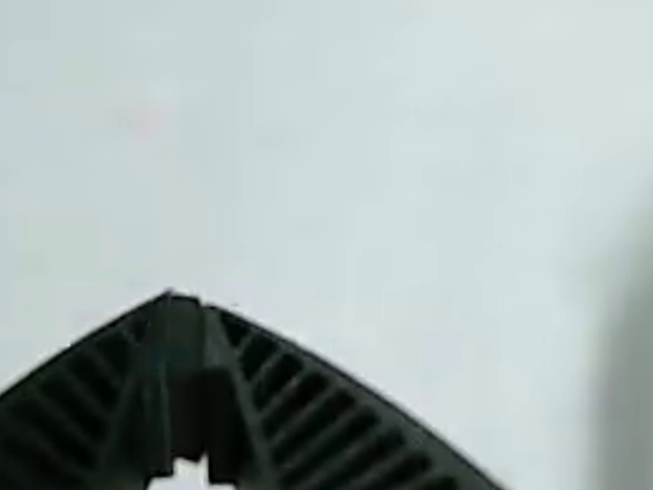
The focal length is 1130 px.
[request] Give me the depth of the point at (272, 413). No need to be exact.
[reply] 11 centimetres
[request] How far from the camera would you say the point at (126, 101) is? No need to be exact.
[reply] 38 centimetres
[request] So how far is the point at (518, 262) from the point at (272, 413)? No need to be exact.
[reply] 20 centimetres
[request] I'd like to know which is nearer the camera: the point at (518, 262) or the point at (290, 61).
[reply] The point at (518, 262)
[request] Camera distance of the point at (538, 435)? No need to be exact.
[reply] 26 centimetres
